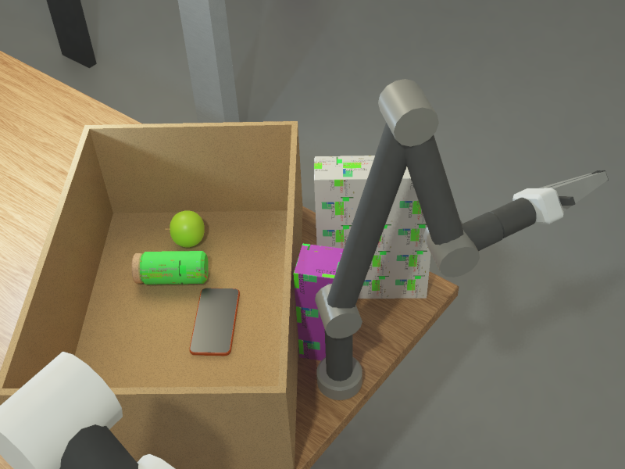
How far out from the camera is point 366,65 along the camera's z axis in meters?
3.15

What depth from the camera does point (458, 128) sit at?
285.0 centimetres

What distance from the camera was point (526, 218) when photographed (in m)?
1.13

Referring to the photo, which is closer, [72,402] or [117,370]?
[72,402]

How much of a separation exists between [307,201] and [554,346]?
88.7 centimetres

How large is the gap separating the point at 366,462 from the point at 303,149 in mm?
1195

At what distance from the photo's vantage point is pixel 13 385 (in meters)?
1.16

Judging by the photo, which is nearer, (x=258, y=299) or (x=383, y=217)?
(x=383, y=217)

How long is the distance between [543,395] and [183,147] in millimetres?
1128

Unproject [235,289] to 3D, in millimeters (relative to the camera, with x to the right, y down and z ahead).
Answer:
(-142, 102, 1513)

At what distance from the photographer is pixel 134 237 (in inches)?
64.22

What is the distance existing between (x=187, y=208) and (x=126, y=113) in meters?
1.43

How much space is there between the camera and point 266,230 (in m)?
1.63

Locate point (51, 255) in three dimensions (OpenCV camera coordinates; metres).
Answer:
(-0.420, 0.033, 1.322)

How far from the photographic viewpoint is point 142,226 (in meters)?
1.65

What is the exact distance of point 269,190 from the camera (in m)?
1.63

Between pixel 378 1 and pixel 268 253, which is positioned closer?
pixel 268 253
